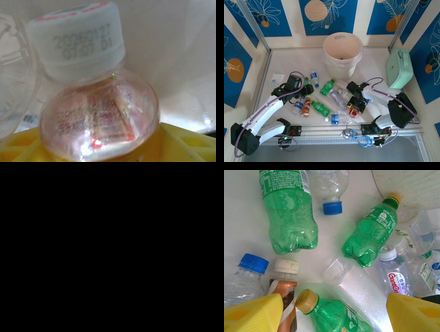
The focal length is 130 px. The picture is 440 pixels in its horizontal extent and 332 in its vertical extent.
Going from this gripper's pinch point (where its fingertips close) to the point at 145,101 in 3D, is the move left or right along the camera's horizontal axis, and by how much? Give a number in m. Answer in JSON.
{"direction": "right", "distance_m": 0.024}

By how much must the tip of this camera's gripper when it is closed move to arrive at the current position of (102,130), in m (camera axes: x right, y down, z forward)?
(-0.004, -0.007, -0.023)

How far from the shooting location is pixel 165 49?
0.08 m

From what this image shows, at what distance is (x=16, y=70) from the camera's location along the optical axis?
8.7 cm

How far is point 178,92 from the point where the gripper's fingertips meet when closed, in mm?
59

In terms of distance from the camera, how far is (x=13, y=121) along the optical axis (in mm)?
119

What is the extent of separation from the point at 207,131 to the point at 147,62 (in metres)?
0.12

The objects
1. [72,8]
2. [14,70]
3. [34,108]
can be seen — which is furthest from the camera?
[34,108]

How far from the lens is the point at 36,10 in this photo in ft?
0.21

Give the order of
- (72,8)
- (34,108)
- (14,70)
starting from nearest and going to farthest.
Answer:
(72,8) < (14,70) < (34,108)

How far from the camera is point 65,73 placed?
7.9cm

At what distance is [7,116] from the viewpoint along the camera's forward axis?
0.11m

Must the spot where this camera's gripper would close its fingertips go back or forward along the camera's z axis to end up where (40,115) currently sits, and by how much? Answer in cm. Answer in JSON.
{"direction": "forward", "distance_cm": 2.1}

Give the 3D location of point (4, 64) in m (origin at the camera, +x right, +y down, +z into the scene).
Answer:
(-0.065, -0.011, 0.083)

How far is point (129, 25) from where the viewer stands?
0.07 m

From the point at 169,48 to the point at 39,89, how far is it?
9.2cm

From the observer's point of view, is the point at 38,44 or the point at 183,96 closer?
the point at 38,44

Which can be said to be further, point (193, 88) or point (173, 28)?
point (193, 88)

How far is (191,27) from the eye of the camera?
2.82 inches

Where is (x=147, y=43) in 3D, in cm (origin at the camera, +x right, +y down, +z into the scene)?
(2.3, -2.2, 7.7)

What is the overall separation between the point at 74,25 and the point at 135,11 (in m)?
0.03

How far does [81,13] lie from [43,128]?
68 millimetres

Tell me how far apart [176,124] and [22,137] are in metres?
0.13

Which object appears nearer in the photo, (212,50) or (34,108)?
(212,50)

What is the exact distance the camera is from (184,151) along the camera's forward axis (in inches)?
2.30

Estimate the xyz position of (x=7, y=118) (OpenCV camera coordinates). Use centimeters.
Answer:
(-8.8, 3.4, 11.6)

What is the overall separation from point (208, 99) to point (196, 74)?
1.28 inches
